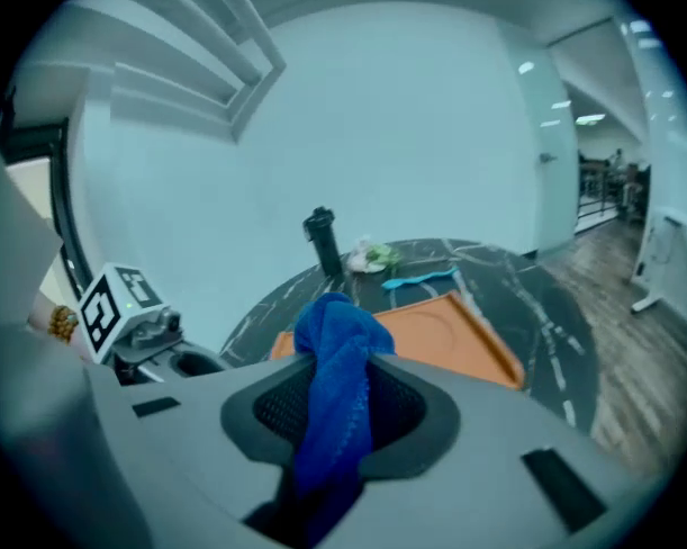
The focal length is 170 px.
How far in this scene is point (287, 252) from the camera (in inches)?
51.12

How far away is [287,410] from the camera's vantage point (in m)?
0.065

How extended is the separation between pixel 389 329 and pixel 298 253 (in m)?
1.196

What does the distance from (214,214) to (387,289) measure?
39.19 inches

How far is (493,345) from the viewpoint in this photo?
124mm

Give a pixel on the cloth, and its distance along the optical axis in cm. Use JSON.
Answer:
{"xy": [339, 370], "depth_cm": 8.1}

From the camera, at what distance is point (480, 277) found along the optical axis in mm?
323

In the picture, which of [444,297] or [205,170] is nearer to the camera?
[444,297]

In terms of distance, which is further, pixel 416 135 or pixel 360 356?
pixel 416 135

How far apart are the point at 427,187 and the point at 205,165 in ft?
4.644

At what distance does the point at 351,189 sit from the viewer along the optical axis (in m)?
1.071

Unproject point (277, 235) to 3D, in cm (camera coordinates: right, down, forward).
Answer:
(-51.7, -30.1, 124.8)

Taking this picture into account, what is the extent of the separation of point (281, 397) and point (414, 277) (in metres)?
0.411

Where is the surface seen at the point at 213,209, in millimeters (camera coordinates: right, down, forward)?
(-738, -362, 782)

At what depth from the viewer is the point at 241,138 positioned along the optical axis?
961 millimetres

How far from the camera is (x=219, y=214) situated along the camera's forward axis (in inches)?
32.64

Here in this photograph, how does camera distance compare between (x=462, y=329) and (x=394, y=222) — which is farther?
(x=394, y=222)

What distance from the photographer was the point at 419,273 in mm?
417
